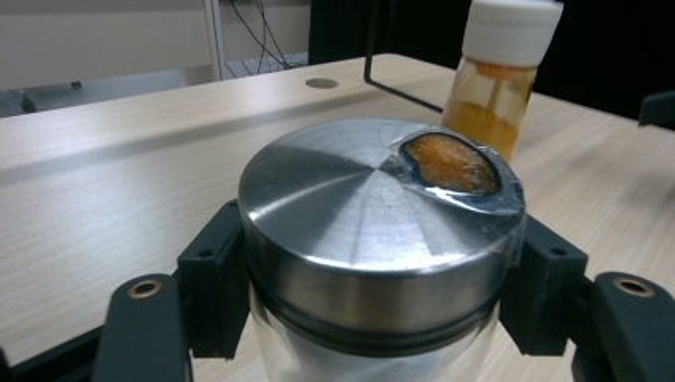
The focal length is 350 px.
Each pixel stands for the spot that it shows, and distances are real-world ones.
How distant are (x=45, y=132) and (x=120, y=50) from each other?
1202 mm

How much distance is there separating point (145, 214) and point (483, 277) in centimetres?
27.2

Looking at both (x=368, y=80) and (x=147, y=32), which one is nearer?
(x=368, y=80)

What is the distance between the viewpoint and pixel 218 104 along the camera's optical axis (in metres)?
0.47

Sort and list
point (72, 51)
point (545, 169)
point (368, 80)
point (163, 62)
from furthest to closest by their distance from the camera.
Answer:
point (163, 62), point (72, 51), point (368, 80), point (545, 169)

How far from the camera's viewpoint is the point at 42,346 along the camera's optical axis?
7.02 inches

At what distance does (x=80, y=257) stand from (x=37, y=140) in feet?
0.69

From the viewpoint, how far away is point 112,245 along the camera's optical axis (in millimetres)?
239

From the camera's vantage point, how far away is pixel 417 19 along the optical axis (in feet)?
3.61

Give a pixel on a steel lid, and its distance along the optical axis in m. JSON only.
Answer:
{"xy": [374, 199], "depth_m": 0.072}

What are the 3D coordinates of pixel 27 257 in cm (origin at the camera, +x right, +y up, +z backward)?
(-20.5, -4.3, -22.7)

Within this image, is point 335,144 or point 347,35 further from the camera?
point 347,35

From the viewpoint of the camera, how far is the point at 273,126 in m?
0.42

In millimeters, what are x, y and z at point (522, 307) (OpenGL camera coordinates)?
(42, -27, -78)

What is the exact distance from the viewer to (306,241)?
64 millimetres

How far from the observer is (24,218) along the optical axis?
25.7cm

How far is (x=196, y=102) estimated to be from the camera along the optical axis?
46.7 cm

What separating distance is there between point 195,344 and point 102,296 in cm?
17.3
